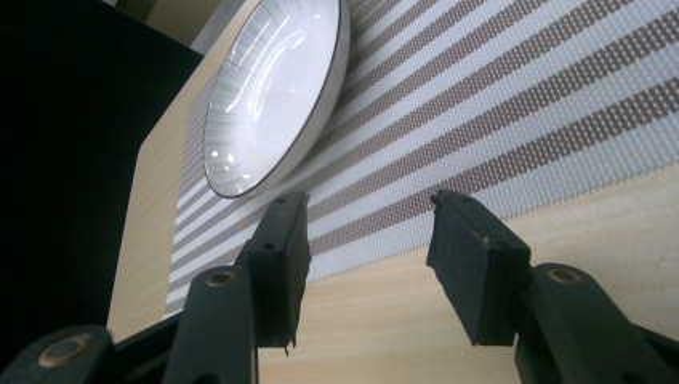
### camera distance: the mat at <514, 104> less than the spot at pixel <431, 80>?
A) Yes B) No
A) Yes

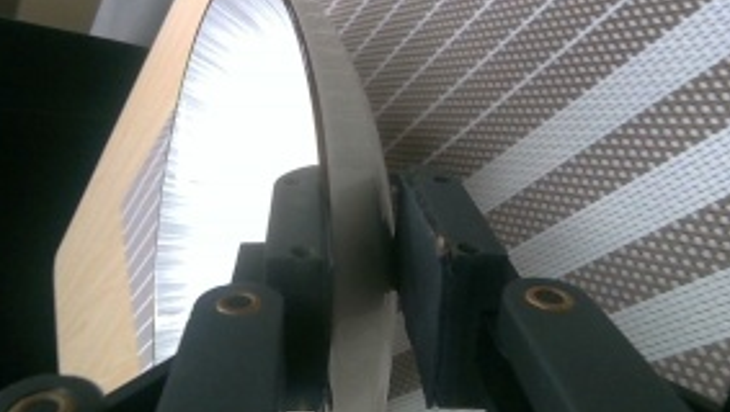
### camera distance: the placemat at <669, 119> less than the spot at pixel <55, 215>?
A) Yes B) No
A) Yes

